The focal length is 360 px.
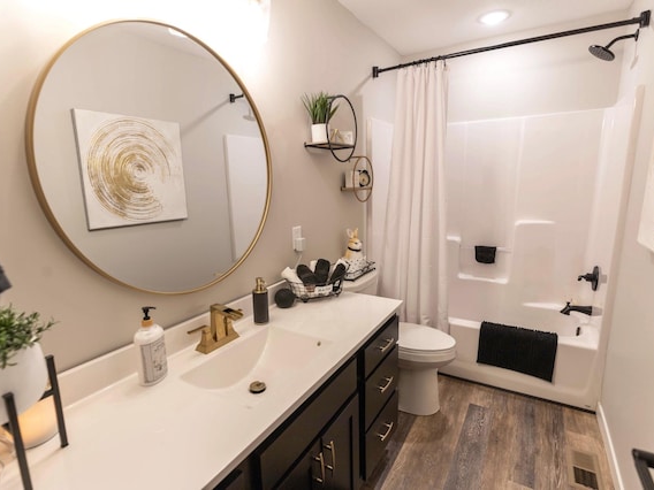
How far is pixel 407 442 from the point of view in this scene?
6.45 feet

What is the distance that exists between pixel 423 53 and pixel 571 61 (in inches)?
41.2

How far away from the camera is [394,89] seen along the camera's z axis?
280 centimetres

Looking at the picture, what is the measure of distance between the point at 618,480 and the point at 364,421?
1204 millimetres

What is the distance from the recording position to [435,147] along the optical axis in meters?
2.22

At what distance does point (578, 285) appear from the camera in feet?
8.97

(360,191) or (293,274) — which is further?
(360,191)

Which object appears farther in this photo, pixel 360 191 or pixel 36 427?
pixel 360 191

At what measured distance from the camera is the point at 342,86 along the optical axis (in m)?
2.14

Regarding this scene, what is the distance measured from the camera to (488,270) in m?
3.01

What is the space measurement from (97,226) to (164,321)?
39 centimetres

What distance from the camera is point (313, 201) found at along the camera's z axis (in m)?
1.97

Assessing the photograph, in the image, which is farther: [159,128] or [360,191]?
[360,191]

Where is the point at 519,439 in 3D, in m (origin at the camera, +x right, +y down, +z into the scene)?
(1.05, 1.07, 1.97)

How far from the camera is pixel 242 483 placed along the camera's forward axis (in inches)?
32.0

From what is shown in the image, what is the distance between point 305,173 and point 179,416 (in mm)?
1307

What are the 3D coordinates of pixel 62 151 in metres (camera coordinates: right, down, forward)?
(-0.70, -0.25, 0.93)

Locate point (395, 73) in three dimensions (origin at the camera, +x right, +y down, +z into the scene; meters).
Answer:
(0.52, -1.32, 2.74)

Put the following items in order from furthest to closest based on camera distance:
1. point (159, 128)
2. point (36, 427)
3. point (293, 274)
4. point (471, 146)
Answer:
1. point (471, 146)
2. point (293, 274)
3. point (159, 128)
4. point (36, 427)

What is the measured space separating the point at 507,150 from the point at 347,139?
1541mm

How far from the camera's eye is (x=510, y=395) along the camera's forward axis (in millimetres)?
2386

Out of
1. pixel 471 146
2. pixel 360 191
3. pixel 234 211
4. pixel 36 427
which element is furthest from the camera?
pixel 471 146

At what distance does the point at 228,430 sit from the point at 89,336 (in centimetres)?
51
